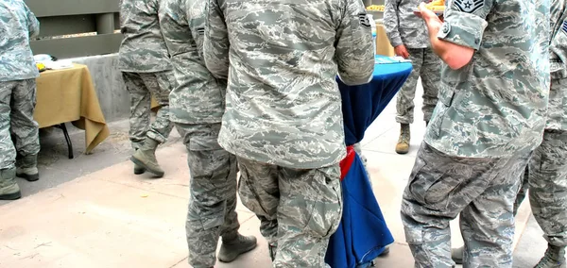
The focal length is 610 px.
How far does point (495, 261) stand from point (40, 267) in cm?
257

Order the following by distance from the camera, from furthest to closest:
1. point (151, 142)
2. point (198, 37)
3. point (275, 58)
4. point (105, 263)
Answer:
point (151, 142) → point (105, 263) → point (198, 37) → point (275, 58)

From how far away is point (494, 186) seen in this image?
2635 millimetres

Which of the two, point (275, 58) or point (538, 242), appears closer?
point (275, 58)

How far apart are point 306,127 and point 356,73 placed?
40 centimetres

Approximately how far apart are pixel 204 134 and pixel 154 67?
7.79 ft

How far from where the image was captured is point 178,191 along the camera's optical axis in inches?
191

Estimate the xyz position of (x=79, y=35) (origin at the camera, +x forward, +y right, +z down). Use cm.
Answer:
(723, -243, -118)

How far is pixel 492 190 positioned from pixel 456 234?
4.29 feet

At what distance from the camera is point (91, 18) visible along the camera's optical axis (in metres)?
7.17

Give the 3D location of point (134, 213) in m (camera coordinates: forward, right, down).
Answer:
(4.39, -1.08, 0.58)

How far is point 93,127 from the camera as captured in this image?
579 centimetres

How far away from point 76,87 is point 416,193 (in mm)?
3945

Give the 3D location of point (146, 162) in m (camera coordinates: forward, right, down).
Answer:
(5.09, -1.15, 0.24)

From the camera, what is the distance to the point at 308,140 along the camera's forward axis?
2338 mm

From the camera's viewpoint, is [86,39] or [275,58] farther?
[86,39]

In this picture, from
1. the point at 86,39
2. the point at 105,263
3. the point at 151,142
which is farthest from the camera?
the point at 86,39

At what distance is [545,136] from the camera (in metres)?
3.10

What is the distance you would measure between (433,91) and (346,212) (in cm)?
282

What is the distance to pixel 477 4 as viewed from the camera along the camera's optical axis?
7.64 feet

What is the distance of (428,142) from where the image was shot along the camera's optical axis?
2.64 metres

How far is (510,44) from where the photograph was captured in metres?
2.40
